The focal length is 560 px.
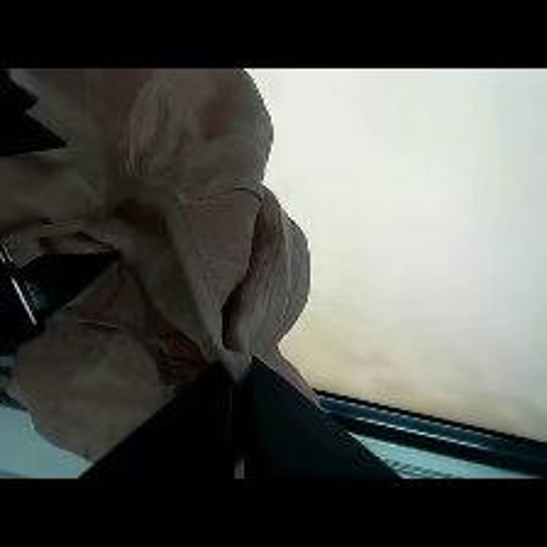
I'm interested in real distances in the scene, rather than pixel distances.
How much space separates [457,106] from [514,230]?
9.6 centimetres

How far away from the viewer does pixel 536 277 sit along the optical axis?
1.311ft

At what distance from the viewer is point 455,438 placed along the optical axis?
17.10 inches

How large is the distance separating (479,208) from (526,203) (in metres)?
0.030

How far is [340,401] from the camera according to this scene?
443 millimetres

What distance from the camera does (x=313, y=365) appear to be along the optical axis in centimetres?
44.2

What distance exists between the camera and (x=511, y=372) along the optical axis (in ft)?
1.366

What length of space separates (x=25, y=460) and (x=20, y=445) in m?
0.015

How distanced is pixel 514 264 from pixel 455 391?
10.4 centimetres

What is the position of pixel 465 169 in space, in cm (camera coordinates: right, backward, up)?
(16.1, -39.5, 9.4)

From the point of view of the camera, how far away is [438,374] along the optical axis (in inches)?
16.80

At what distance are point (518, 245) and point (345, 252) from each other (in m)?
0.120

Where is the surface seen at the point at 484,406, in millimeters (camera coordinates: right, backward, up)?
(188, -426, -79)

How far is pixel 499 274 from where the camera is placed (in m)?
0.404

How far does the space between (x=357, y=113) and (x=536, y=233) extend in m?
0.151

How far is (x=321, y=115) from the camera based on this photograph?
406 millimetres

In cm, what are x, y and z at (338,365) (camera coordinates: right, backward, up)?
(7.9, -43.8, -4.9)

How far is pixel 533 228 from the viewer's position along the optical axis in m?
0.394
